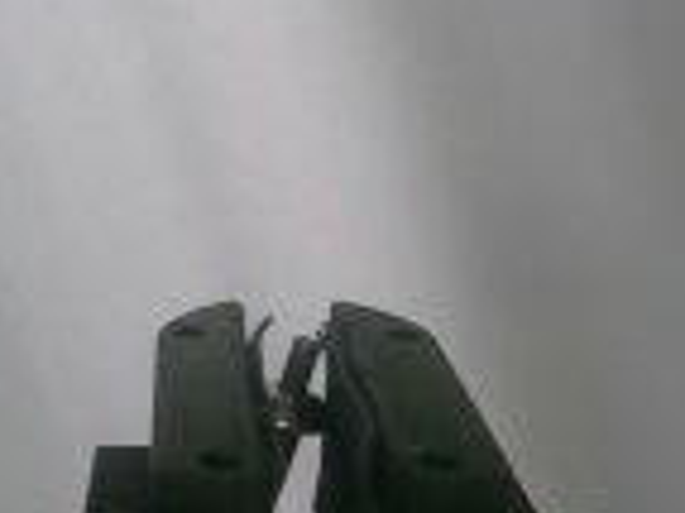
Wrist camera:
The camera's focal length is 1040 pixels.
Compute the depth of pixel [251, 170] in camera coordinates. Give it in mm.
about 212 millimeters
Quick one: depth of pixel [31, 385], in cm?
about 21.0 centimeters
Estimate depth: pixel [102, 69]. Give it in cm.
about 21.3 centimeters
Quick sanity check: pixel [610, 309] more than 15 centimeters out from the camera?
yes
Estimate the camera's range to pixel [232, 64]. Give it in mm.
about 213 millimeters
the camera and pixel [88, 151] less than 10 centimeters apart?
no
